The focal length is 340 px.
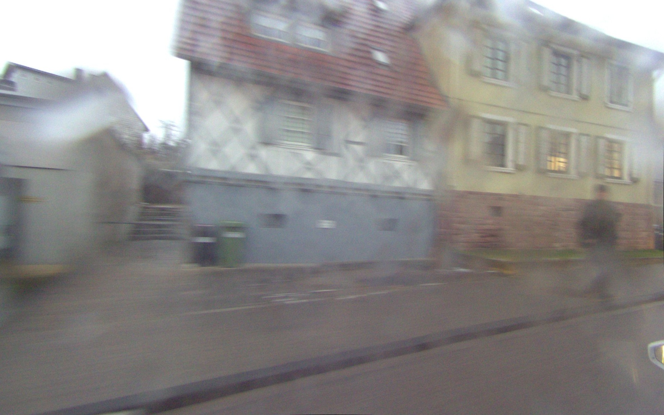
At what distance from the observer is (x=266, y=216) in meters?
9.05

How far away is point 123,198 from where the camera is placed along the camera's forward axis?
1230 cm

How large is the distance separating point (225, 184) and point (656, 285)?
9.60 m

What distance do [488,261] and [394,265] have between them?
2.47 meters

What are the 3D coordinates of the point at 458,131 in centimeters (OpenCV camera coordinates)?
(394, -240, 1082)

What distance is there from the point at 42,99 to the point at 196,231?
4549 mm

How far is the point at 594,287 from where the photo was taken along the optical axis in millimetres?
5947

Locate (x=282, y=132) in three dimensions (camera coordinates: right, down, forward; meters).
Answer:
(-1.39, -1.98, 9.04)

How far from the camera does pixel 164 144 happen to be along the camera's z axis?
22.9m

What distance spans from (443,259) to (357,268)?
10.1 feet

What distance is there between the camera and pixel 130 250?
920 cm

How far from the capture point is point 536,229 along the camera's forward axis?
12.0 meters

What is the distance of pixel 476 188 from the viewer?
36.3ft

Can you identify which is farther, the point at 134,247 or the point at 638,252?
the point at 638,252

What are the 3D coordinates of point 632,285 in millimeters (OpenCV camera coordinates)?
(6101, 1480, 6965)

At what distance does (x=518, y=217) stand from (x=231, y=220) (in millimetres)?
9449

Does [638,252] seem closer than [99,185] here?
No

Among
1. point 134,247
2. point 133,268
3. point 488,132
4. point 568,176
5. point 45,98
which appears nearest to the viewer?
point 133,268

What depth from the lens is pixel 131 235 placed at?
11.5 meters

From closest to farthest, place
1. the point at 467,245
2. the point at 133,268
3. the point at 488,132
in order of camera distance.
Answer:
the point at 133,268, the point at 467,245, the point at 488,132

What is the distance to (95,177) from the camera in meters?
8.58

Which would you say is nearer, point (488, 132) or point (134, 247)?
point (134, 247)

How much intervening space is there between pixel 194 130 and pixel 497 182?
30.9 ft
